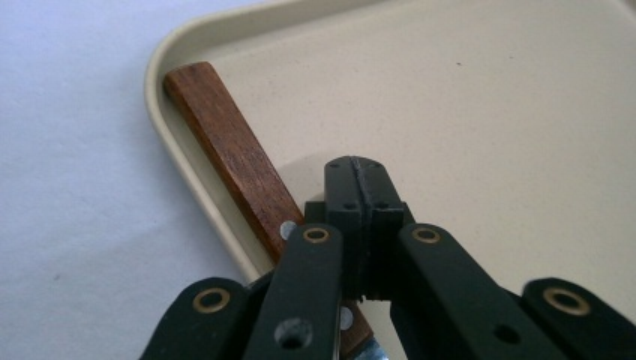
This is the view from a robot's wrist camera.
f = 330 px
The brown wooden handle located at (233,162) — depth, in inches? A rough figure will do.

4 in.

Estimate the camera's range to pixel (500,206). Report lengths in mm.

140 mm.

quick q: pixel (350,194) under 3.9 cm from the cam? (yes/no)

No.

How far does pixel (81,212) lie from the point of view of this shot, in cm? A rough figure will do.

9 cm.

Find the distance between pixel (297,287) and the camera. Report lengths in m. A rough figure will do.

0.06 m.

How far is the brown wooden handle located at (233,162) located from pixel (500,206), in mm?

114 mm.

